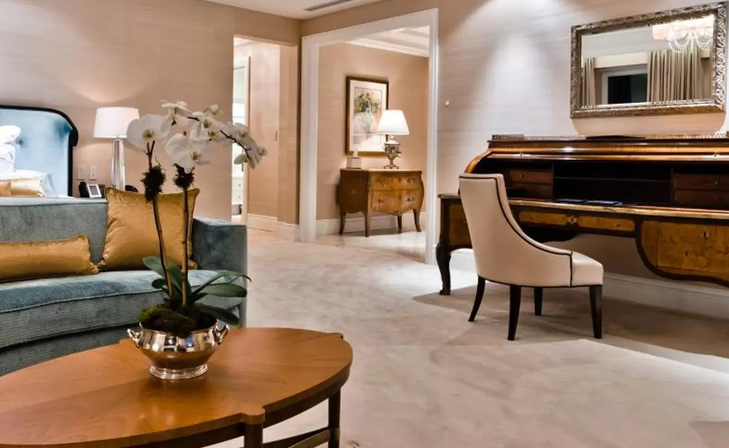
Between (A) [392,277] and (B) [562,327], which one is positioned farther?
(A) [392,277]

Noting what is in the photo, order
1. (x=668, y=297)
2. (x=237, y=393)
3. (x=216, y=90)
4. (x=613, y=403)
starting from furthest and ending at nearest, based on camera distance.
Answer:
(x=216, y=90) > (x=668, y=297) > (x=613, y=403) > (x=237, y=393)

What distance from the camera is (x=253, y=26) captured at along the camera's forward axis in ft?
20.8

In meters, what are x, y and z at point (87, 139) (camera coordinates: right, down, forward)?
(-2.37, -0.72, 5.00)

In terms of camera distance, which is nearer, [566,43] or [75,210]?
[75,210]

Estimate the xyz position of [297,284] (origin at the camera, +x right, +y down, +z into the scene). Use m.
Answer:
(-0.52, 0.44, 4.62)

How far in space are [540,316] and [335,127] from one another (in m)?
4.07

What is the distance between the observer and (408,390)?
2.63 m

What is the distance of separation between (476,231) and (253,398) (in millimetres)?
2386

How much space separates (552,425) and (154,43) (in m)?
4.64

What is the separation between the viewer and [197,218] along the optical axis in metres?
3.05

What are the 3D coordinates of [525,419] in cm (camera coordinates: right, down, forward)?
(56, 70, 241)

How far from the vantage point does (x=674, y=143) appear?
3822 mm

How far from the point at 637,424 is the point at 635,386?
44 cm

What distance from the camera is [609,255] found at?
15.3 ft

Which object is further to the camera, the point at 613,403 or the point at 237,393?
the point at 613,403

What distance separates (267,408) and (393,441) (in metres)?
0.84

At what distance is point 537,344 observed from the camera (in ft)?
11.2

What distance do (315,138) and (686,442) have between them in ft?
17.0

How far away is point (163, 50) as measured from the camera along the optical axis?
5.49m

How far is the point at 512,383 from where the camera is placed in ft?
9.15

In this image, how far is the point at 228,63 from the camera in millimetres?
6068

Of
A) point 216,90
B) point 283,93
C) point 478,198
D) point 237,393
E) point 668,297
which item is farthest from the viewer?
point 283,93
